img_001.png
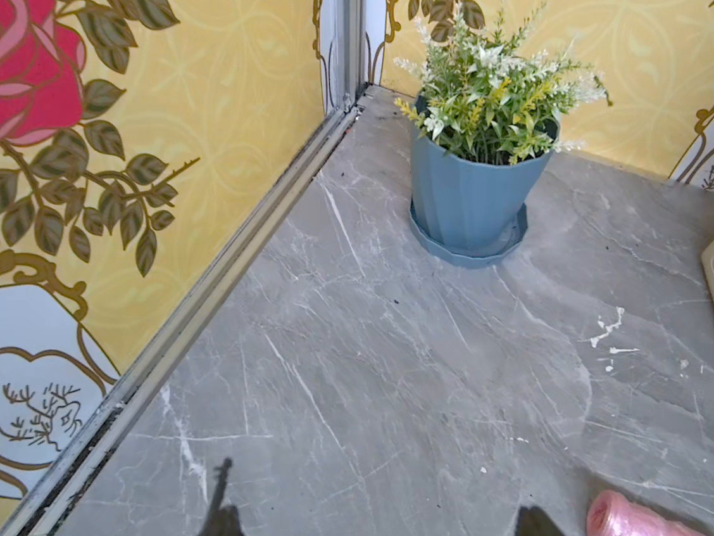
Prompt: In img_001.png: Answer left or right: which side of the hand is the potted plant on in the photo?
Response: Right

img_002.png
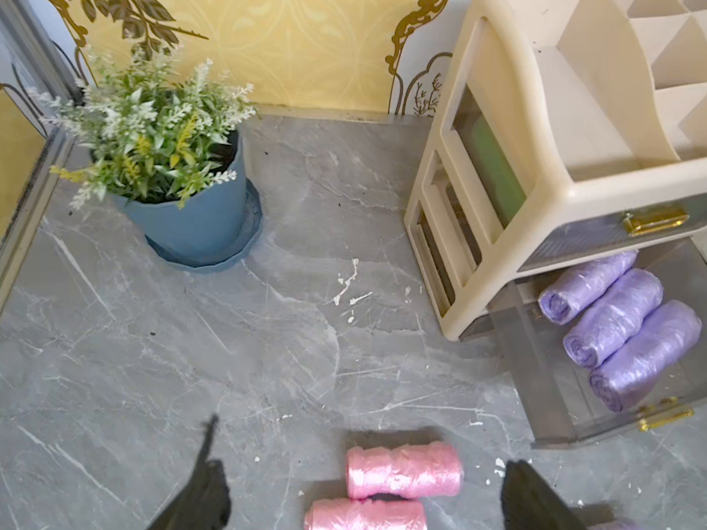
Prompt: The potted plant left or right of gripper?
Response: Left

